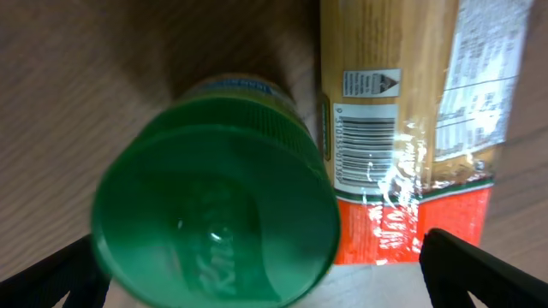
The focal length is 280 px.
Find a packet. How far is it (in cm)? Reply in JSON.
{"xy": [411, 128], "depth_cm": 11.7}
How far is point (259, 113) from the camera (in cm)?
7.4
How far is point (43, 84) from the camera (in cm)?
13.5
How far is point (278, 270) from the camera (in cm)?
7.8
